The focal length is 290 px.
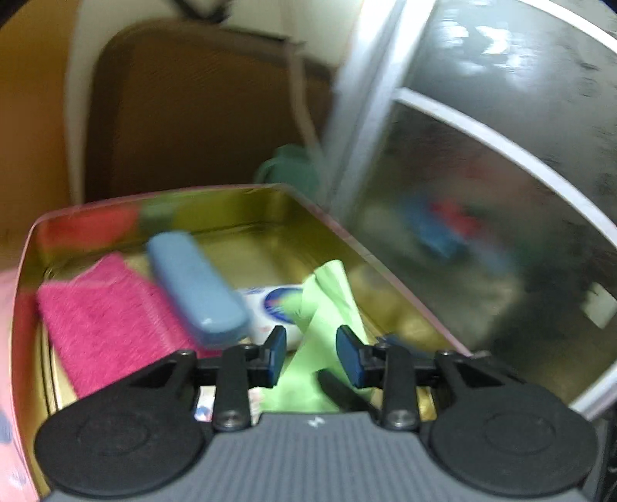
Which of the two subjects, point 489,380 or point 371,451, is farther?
point 489,380

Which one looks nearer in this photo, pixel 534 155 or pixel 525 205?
pixel 534 155

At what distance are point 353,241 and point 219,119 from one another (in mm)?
222

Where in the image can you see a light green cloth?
(324, 321)

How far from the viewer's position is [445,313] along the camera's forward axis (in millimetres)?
490

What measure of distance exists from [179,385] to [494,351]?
533 mm

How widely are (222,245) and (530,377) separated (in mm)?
554

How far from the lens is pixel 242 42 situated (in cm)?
25.7

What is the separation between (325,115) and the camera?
0.45m

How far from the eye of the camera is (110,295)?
8.23 inches

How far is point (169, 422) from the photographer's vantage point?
54 mm

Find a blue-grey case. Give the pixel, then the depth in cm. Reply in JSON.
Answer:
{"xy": [193, 286], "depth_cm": 22.3}

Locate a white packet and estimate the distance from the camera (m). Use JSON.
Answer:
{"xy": [270, 305], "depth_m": 0.261}

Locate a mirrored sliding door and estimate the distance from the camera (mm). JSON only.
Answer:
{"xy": [501, 193], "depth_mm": 357}

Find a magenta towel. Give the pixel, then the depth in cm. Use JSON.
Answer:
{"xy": [104, 321], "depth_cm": 18.7}

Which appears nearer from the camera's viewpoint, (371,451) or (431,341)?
(371,451)

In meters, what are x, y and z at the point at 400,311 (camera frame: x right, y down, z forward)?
(0.079, 0.043, 0.258)

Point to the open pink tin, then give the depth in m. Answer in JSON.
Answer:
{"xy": [347, 236], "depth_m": 0.303}

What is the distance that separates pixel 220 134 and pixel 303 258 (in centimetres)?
19.2

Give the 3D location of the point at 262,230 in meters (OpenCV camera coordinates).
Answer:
(-0.069, -0.045, 0.369)

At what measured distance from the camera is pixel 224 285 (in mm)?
236

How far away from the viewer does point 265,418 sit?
0.198ft

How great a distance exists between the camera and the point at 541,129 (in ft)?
0.92
